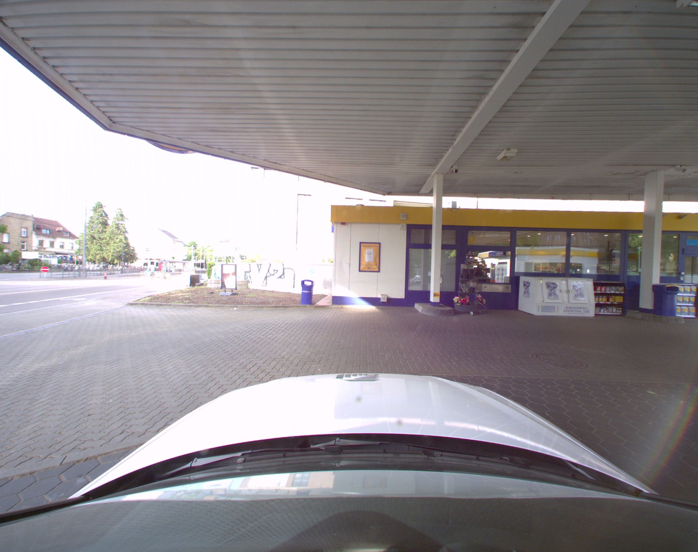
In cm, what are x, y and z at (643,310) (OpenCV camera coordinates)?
(929, 115, 838)

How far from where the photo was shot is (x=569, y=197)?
34.7ft

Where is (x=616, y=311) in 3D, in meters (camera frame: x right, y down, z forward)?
(8.62, 1.21, 8.57)

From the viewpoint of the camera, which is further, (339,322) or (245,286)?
(245,286)

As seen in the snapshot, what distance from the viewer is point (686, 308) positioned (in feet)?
28.1

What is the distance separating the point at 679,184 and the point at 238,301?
1686cm

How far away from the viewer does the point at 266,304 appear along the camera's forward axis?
32.7 ft

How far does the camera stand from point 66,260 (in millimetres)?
59796

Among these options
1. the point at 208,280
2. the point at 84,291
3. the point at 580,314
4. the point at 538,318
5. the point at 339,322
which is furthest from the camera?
the point at 208,280

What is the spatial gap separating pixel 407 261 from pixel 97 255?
81878mm

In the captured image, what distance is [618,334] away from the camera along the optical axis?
247 inches

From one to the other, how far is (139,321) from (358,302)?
22.2 ft

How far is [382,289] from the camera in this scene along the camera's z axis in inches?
369

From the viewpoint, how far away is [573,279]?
27.2ft

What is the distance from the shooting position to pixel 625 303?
28.2ft

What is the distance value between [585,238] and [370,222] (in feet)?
31.2

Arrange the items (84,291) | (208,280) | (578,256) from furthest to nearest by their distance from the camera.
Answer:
(208,280) → (84,291) → (578,256)

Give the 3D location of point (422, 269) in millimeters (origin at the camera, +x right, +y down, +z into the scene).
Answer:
(2444, -163, 9376)

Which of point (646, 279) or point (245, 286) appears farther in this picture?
point (245, 286)

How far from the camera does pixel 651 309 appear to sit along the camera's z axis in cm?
818

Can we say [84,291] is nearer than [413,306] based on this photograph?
No

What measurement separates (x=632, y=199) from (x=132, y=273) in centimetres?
5870

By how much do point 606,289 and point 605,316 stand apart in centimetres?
98
